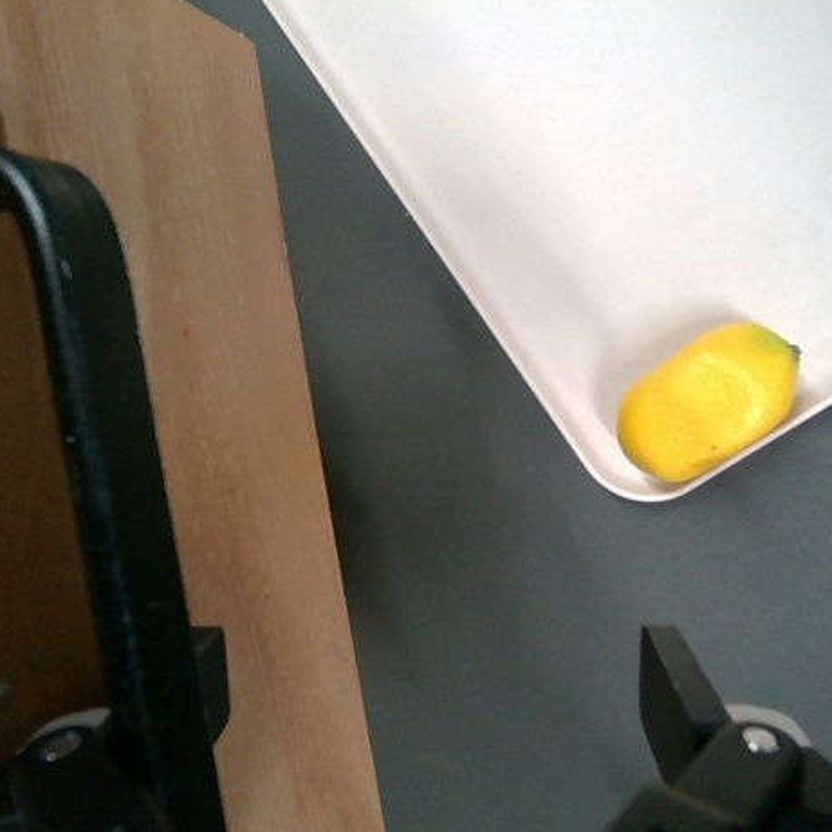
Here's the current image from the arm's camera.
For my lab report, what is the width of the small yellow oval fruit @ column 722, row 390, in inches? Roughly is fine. About 2in
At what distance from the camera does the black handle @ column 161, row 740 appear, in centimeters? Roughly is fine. About 11cm
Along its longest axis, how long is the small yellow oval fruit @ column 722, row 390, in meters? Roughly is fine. About 0.08m
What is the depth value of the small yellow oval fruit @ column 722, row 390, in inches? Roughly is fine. About 11in
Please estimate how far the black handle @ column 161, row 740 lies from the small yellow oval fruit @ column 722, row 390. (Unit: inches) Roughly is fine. About 9in
